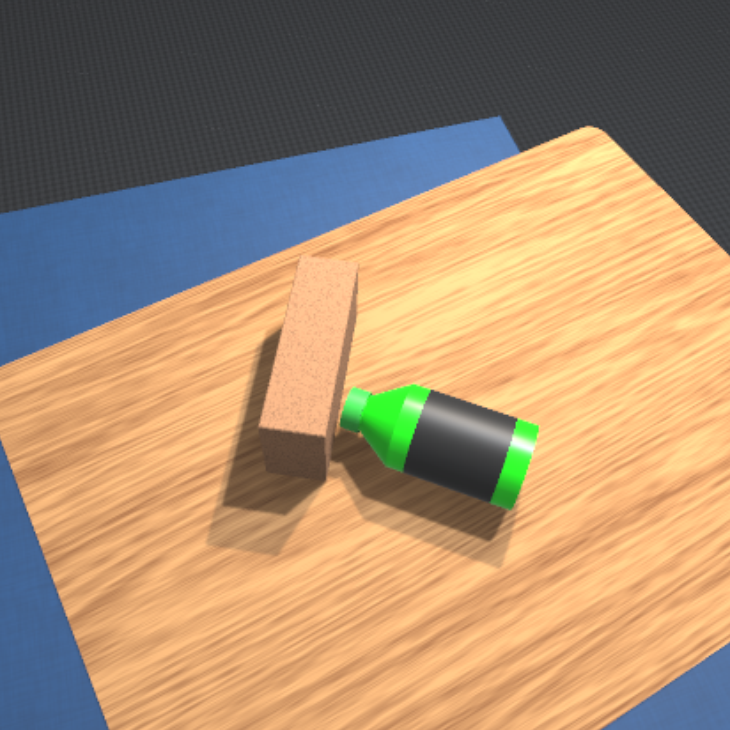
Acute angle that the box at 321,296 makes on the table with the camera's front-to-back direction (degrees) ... 6°
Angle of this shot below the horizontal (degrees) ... 58°
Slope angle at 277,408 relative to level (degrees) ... 0°
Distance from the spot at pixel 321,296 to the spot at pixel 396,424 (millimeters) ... 106 mm
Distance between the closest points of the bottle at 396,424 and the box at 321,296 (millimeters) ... 4 mm
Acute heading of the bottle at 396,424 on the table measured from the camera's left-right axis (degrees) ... 20°
